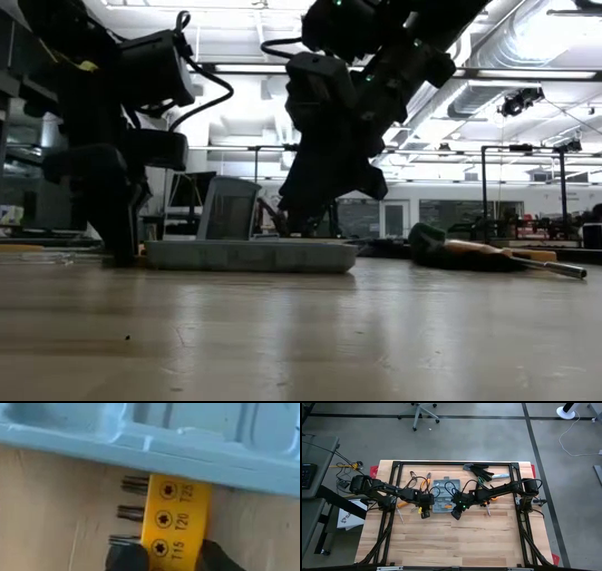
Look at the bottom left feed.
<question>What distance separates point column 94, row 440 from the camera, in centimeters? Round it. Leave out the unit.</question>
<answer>8</answer>
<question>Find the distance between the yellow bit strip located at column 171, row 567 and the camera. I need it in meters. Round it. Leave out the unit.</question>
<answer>0.10</answer>
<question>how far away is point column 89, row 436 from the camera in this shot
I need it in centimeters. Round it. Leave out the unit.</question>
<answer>9</answer>
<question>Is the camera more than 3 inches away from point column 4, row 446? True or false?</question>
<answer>True.</answer>
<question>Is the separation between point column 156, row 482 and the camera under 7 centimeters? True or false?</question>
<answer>False.</answer>
